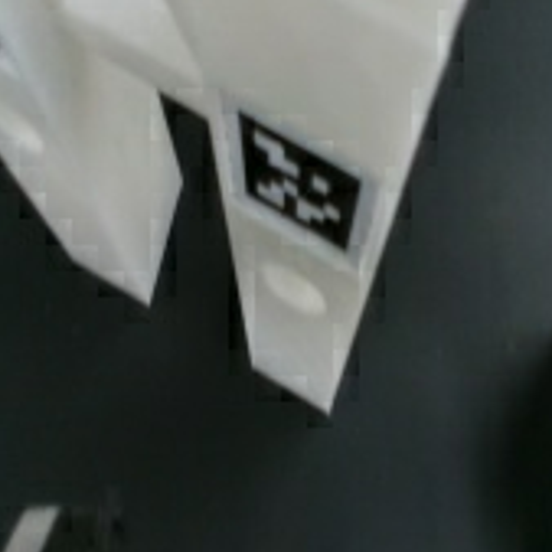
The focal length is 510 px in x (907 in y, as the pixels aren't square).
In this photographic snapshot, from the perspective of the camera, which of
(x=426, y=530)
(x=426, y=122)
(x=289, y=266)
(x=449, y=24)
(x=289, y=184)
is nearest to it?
(x=449, y=24)

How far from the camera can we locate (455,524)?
0.180 metres

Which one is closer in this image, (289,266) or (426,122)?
(289,266)

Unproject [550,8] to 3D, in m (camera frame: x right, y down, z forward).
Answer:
(0.119, -0.065, 0.216)

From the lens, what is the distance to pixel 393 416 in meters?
0.187

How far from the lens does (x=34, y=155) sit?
136mm

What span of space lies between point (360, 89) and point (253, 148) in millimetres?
27

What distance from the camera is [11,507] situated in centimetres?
18.4

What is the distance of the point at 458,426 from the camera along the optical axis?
0.186 metres

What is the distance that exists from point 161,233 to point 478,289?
0.121 m

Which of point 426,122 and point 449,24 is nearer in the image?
point 449,24

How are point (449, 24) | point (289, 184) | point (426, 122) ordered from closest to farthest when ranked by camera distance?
point (449, 24)
point (289, 184)
point (426, 122)

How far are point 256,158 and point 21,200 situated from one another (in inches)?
5.88

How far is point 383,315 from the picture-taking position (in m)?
0.194

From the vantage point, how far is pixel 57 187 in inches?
5.75

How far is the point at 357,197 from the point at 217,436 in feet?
0.393

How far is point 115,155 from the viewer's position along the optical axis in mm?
148

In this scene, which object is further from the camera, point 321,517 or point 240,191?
point 321,517

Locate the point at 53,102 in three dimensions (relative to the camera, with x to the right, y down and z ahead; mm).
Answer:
(-47, -21, 115)

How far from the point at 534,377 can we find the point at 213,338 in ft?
0.394

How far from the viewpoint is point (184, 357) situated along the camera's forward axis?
7.56 inches

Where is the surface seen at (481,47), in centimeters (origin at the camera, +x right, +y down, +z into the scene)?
(8.7, -5.5, 21.3)
